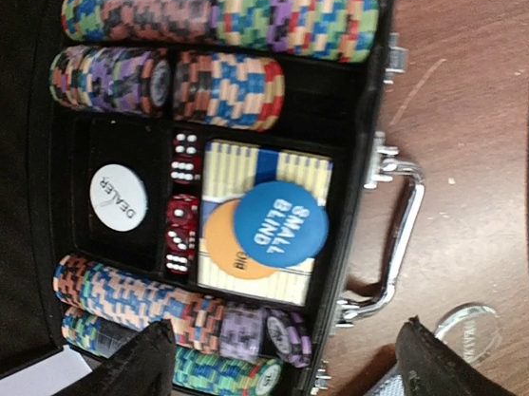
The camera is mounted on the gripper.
Q: How far the fingers are from the blue button at (280, 224)?
A: Approximately 7.5 centimetres.
Q: How far the fingers are from the orange round button at (223, 248)?
A: Approximately 8.8 centimetres.
